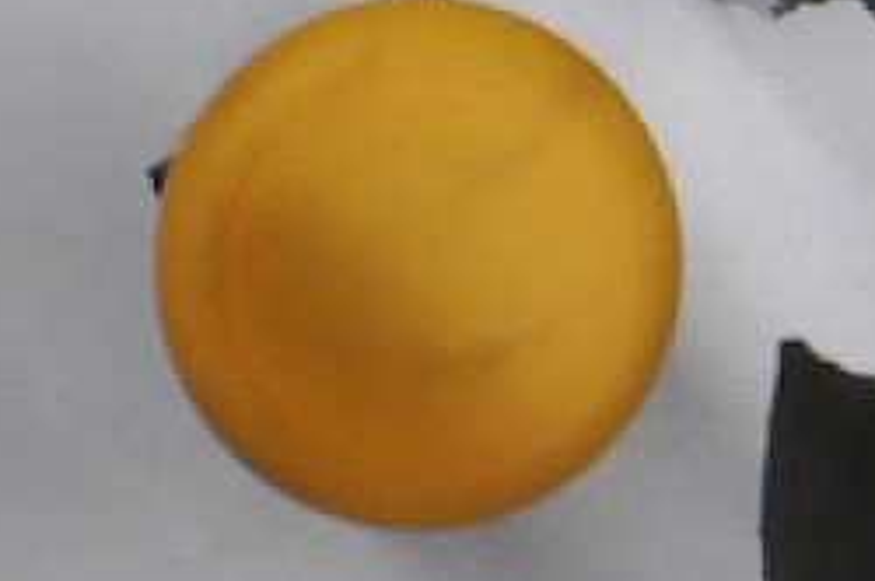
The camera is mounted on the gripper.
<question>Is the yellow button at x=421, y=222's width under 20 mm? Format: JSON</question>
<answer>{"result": false}</answer>
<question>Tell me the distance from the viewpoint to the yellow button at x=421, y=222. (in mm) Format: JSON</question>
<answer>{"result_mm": 122}</answer>
